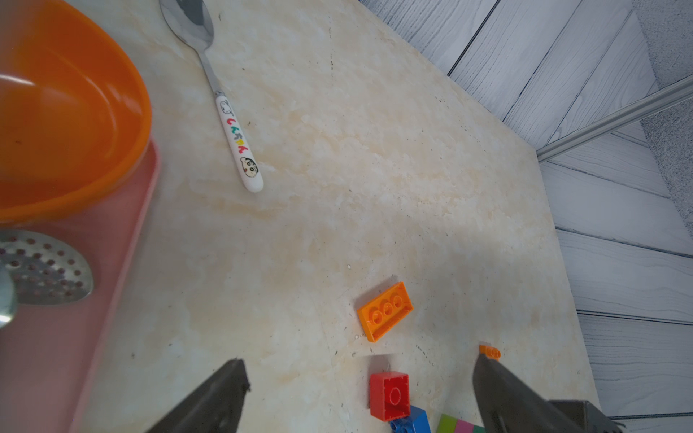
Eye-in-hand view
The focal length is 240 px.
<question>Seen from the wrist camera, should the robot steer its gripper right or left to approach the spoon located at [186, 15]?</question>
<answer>Left</answer>
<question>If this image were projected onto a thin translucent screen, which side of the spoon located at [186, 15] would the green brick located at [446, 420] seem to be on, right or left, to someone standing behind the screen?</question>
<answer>Left</answer>
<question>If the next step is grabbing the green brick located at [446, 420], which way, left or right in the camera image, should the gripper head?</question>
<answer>Right</answer>
